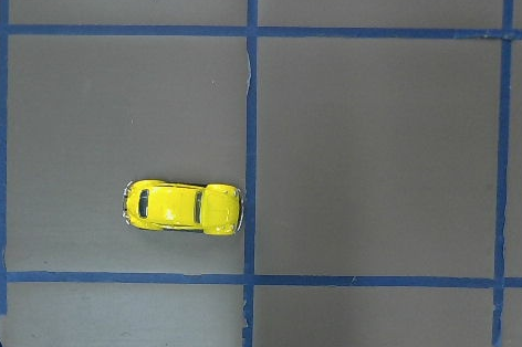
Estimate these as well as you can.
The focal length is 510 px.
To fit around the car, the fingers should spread 43 millimetres.
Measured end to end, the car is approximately 112 millimetres.
